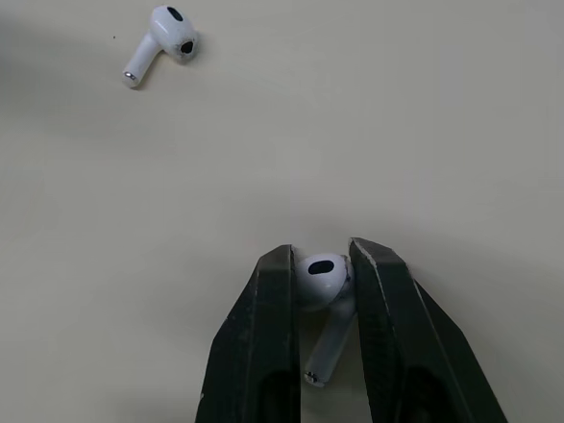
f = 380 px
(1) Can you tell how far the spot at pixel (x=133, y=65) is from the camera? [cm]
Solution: roughly 12.7 cm
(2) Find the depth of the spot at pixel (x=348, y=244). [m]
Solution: roughly 0.100 m
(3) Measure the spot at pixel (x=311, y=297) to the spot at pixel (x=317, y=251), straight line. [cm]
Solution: roughly 1.7 cm
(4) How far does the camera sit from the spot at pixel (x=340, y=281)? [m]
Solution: roughly 0.087 m
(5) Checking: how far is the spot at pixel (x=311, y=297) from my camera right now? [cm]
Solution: roughly 8.7 cm
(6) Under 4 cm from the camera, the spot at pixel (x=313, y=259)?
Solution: no
